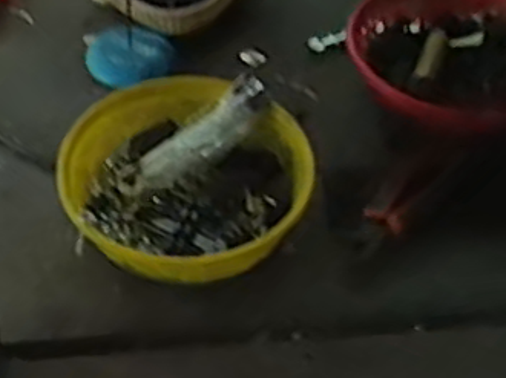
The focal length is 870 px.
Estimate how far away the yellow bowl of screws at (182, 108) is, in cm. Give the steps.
Edge pixels: (55, 179), (315, 179)
Physical size ≈ 20.5 cm
Size in the image = 315 − 55 = 260 px
Depth = focal length × physical size / size in the image = 870 × 20.5 / 260 = 68.6 cm
